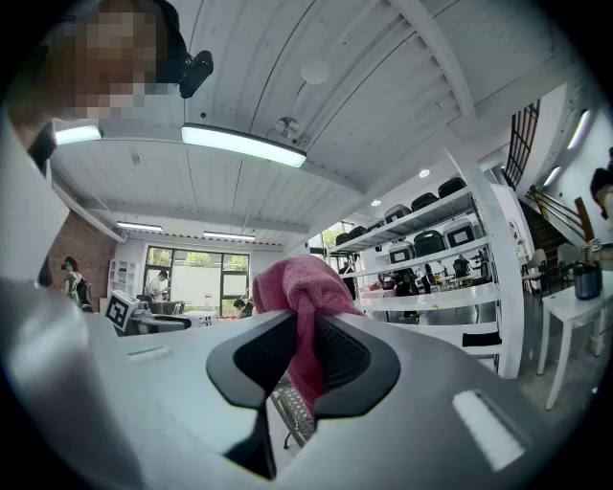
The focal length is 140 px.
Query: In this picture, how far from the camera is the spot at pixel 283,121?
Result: Depth: 91.1 centimetres.
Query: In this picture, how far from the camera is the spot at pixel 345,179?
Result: Depth: 208.5 centimetres.
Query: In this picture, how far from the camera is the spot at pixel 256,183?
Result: Depth: 207.5 centimetres.
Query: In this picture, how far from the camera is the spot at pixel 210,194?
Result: Depth: 213.8 centimetres.
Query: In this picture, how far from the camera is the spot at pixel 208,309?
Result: Depth: 347.8 centimetres.
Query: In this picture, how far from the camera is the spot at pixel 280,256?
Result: Depth: 522.5 centimetres.
